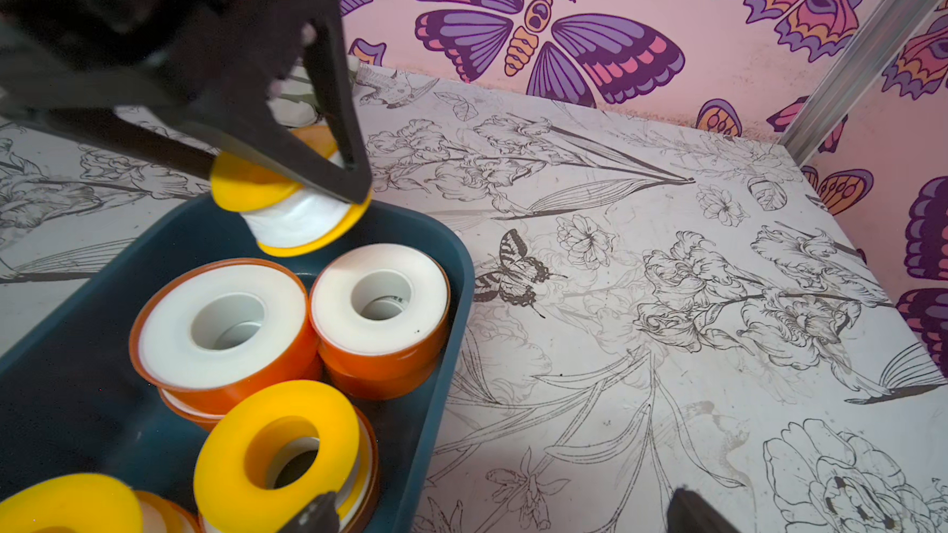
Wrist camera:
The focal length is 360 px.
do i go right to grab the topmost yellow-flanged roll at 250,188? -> nope
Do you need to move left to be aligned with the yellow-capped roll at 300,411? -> yep
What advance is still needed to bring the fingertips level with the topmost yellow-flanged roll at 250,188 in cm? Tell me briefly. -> Approx. 8.0 centimetres.
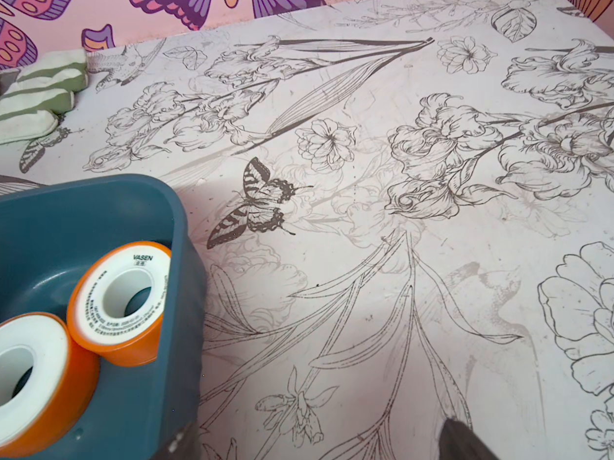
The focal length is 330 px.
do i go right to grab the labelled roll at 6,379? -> nope
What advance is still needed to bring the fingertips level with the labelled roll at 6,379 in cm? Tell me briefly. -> Approx. 8.0 centimetres.
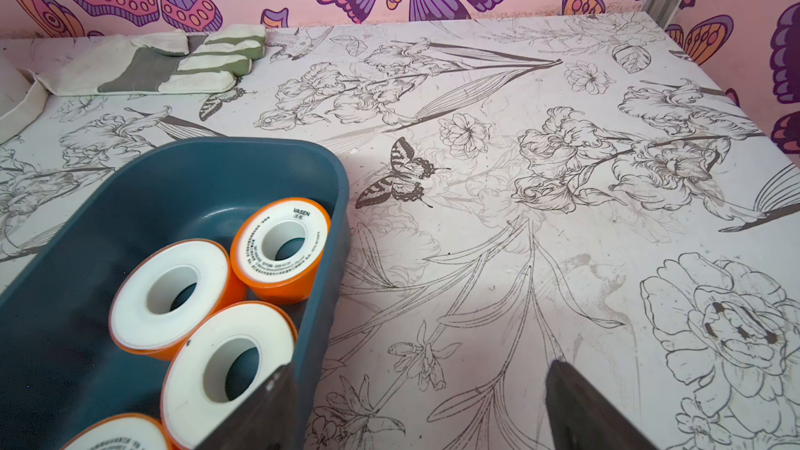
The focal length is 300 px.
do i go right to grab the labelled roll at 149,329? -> nope
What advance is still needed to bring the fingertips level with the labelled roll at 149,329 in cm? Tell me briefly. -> Approx. 6.7 centimetres.
